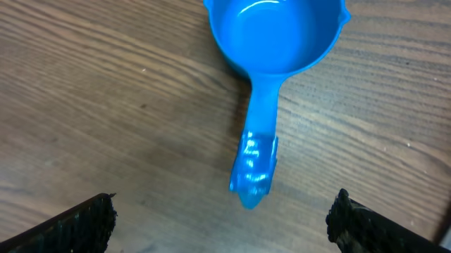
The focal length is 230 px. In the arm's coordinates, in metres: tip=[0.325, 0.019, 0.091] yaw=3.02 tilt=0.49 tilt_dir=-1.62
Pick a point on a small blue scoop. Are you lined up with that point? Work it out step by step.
Small blue scoop: pixel (276, 34)
Going straight down, the gripper lands at: (227, 181)
Error right in the picture: about 0.039 m
Error up in the picture: about 0.115 m
Picture right, in the arm's axes = (cos(yaw), sin(yaw)) = (cos(3.02), sin(3.02)) = (-0.993, 0.121)
Picture up, in the arm's axes = (-sin(yaw), cos(yaw)) = (-0.121, -0.993)
Move = error right * picture right + error up * picture up = 0.039 * (-0.993, 0.121) + 0.115 * (-0.121, -0.993) = (-0.053, -0.109) m
Target = tip + move = (0.325, 0.019) + (-0.053, -0.109) = (0.272, -0.090) m
Length of the move = sqrt((-0.053)^2 + (-0.109)^2) = 0.121 m
Lined up (within 0.02 m)? 0.121 >= 0.02, so no
